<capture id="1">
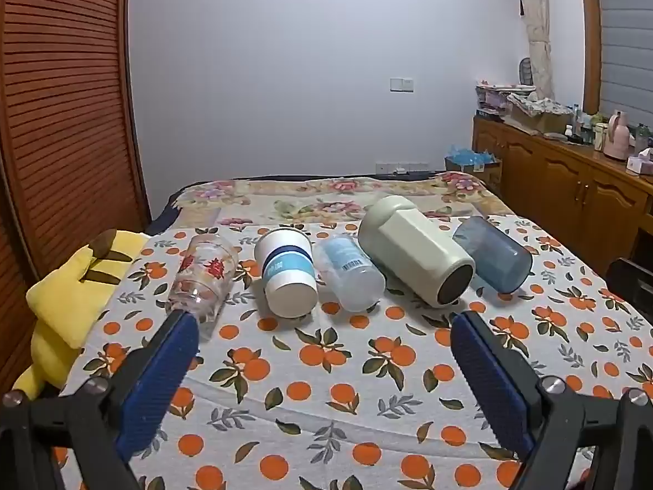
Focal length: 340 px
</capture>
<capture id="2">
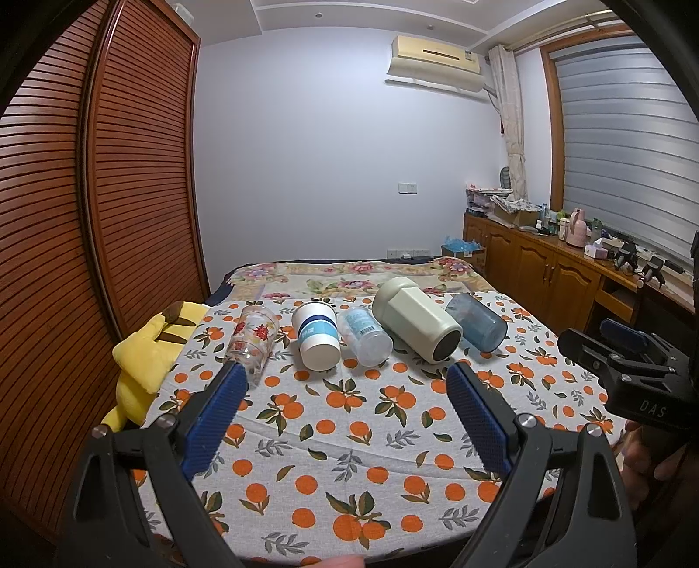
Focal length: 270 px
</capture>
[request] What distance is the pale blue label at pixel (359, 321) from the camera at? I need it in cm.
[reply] 37.7 cm
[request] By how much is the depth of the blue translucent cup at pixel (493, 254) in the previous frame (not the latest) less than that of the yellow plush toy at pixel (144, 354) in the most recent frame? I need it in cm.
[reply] 7.7 cm
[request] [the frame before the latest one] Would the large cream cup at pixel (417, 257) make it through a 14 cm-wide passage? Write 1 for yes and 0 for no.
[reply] 1
